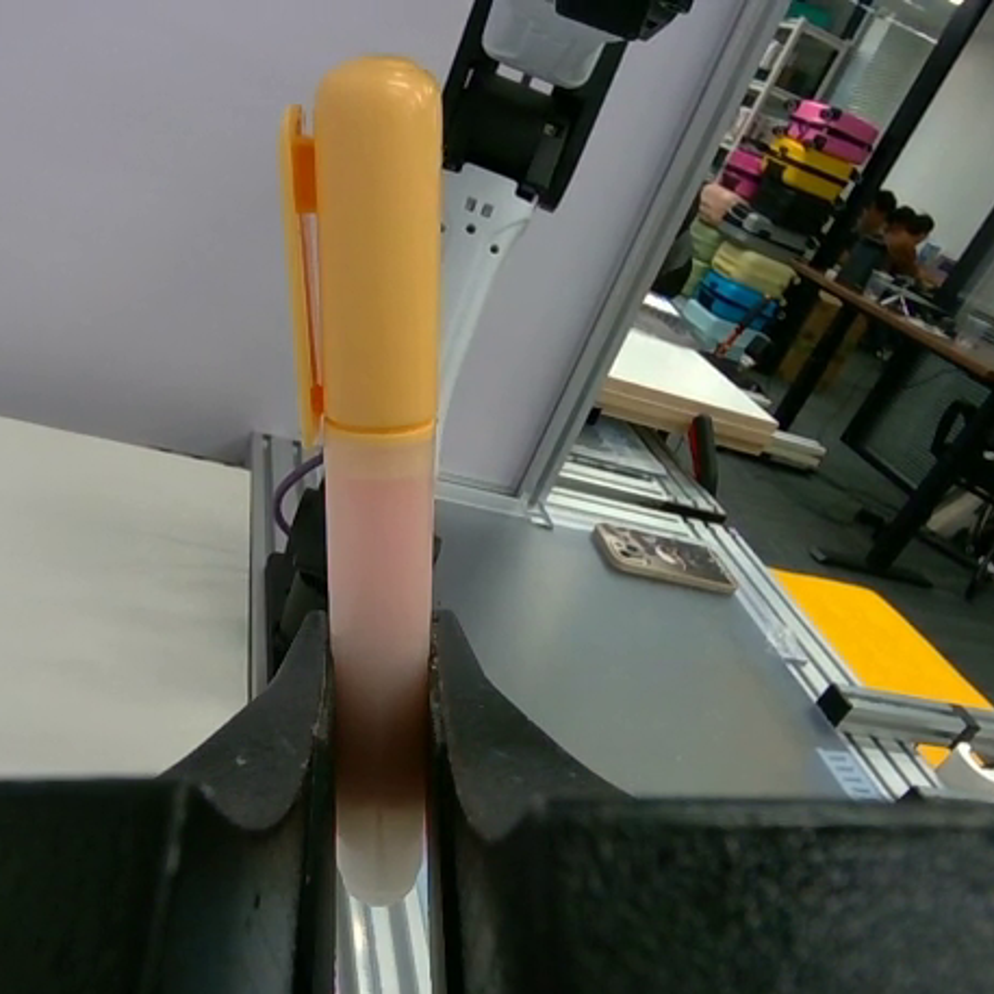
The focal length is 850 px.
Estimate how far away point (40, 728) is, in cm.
46.8
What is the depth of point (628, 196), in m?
0.77
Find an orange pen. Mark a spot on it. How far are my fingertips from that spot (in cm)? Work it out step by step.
Where the fingertips would meet: at (382, 631), depth ≈ 14.9 cm
Orange pen: at (363, 183), depth ≈ 9.1 cm
Ahead = object depth − fingertip depth = 9.1 − 14.9 = -5.8 cm
Right of the fingertips ≈ -0.1 cm
Down from the fingertips ≈ -5.5 cm
Straight-line distance = √(ahead² + right² + down²) = √((-5.8)² + (-0.1)² + (-5.5)²) = 8.0 cm
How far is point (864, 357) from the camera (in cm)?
446.0
